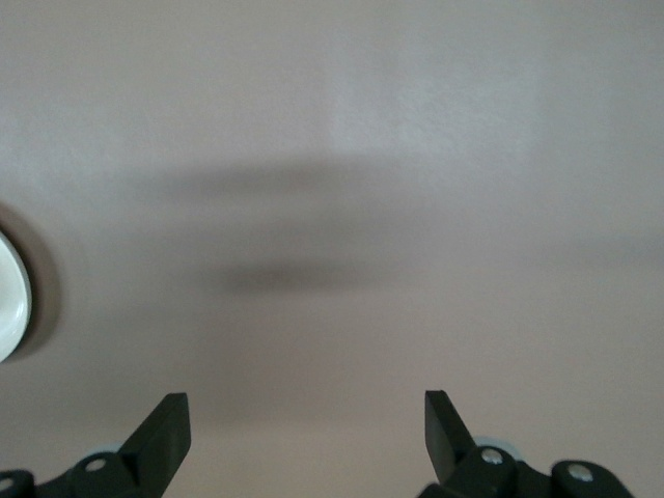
### distance from camera to the surface at (504, 328)?
[A] 148 cm
[B] 78 cm
[C] 282 cm
[D] 41 cm
[D]

### distance from camera to the surface at (497, 49)?
[A] 35 cm
[B] 17 cm
[A]

### distance from camera to the surface at (324, 417)?
[A] 12 cm
[B] 23 cm
[C] 6 cm
[D] 45 cm
[D]

### distance from camera to the surface at (23, 385)?
[A] 46 cm
[B] 92 cm
[A]

### distance from camera to the surface at (131, 276)?
[A] 76 cm
[B] 42 cm
[B]

